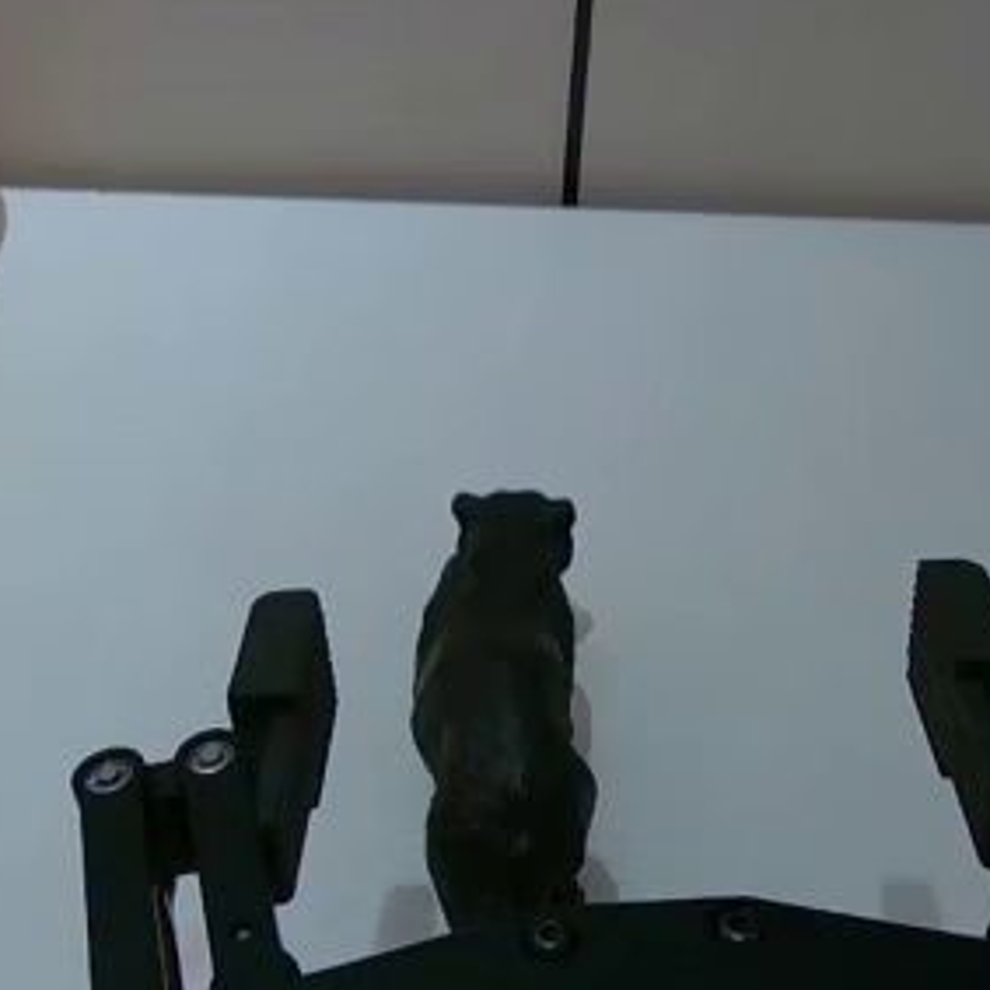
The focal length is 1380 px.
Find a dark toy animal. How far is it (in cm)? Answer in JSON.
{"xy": [495, 711], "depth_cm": 20.1}
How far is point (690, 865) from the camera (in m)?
0.260
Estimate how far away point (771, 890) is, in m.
0.257
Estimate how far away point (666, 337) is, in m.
0.359
